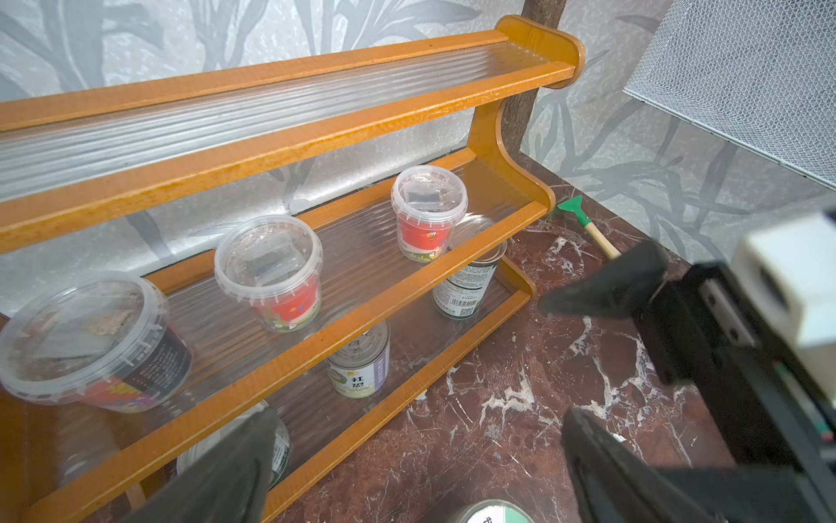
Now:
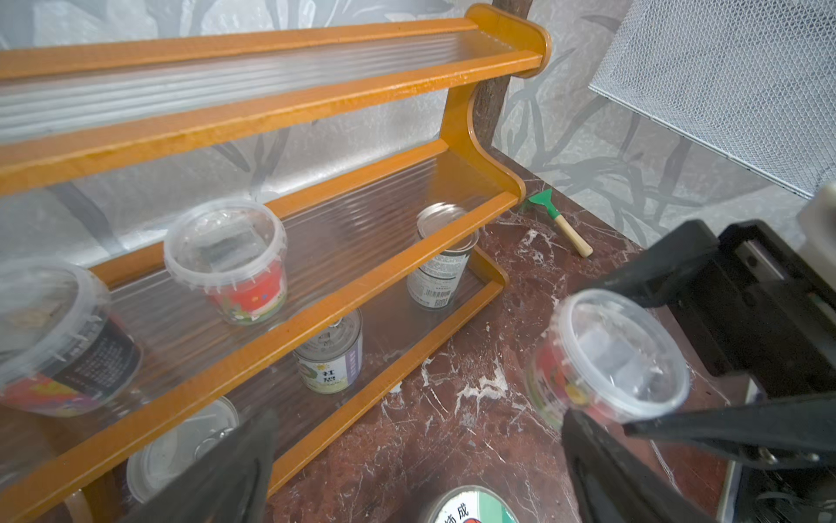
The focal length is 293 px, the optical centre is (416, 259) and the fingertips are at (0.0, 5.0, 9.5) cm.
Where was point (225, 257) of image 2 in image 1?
[268, 270]
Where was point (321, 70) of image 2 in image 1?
[356, 93]
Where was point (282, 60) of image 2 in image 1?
[321, 85]
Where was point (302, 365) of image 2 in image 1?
[333, 371]
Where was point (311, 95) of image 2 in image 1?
[349, 121]
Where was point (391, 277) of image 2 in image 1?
[419, 289]
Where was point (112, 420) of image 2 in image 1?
[168, 418]
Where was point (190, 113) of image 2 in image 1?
[242, 143]
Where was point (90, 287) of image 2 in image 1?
[153, 299]
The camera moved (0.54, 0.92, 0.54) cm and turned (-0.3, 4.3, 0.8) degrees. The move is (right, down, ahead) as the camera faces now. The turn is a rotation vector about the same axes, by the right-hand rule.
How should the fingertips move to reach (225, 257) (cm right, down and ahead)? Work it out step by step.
Same point in image 1: (268, 270)
Lens distortion: small
Corrected for the turn = (268, 270) rotated by (0.3, -4.3, -0.8) degrees = (239, 271)
Shift in x = 239 − 225 = 14 px
Pixels from centre = 239 − 416 = -177 px
Depth = (focal length × move right − pixels from centre × move ahead) ÷ shift = (293 × 0.54 − (-177) × 0.54) ÷ 14 = (158.22 − (-95.58)) ÷ 14 = 253.8 ÷ 14 = 18.1 cm
Right of the camera = (x − centre x) × depth ÷ focal length = (225 − 416) × 18.1 ÷ 293 = -11.8 cm
Down from the camera = (y − centre y) × depth ÷ focal length = (257 − 259) × 18.1 ÷ 293 = -0.1 cm
From the fingertips = (right, down, depth) − fingertips = (-11.8, -0.1, 18.1) − (0.0, 5.0, 9.5) = (-11.8, -5.1, 8.6) cm
Would closing now pinch that exact spot? no
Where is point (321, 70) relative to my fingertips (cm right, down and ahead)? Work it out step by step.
Same point in image 1: (356, 93)
Lens distortion: small
Corrected for the turn = (356, 93) rotated by (0.3, -4.3, -0.8) degrees = (330, 89)
Shift in y = 89 − 70 = 19 px
Pixels from centre = 89 − 259 = -170 px
Depth = (focal length × move down − pixels from centre × move ahead) ÷ shift = (293 × 0.92 − (-170) × 0.54) ÷ 19 = (269.56 − (-91.8)) ÷ 19 = 361.36 ÷ 19 = 19.0 cm
Right of the camera ≈ -6.2 cm
Down from the camera ≈ -11.4 cm
From the fingertips = (right, down, depth) − fingertips = (-6.2, -11.4, 19.0) − (0.0, 5.0, 9.5) = (-6.2, -16.4, 9.5) cm
Would closing now pinch that exact spot? no
